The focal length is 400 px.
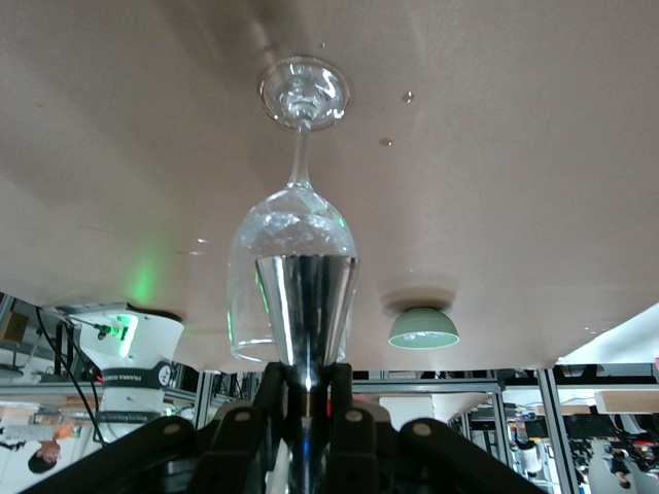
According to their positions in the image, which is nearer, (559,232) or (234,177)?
(234,177)

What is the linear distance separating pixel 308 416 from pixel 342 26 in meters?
0.232

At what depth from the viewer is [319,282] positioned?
14.1 centimetres

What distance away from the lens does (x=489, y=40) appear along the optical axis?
261mm

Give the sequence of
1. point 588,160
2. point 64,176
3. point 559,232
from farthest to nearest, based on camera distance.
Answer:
point 559,232
point 64,176
point 588,160

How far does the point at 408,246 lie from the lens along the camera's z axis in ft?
1.747

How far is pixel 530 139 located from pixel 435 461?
1.061 ft

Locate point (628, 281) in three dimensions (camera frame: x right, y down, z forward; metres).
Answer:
(0.476, 0.048, 0.636)

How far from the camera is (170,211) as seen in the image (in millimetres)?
460

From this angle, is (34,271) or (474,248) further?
(34,271)

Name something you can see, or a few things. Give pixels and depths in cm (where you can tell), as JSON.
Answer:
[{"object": "shiny metal measuring cup", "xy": [305, 314], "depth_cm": 14.2}, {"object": "green bowl", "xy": [422, 329], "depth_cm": 71.9}, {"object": "table", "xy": [514, 155], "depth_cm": 36.4}, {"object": "wine glass", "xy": [295, 228]}]

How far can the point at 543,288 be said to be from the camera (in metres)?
0.669

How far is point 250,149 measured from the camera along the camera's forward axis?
0.361 metres

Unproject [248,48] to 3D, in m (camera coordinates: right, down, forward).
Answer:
(-0.057, -0.137, 0.269)

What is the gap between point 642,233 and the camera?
0.492m

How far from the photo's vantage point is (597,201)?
1.409 feet

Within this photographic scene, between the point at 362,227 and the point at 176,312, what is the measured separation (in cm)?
50.9

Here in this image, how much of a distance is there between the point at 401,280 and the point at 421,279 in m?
0.033
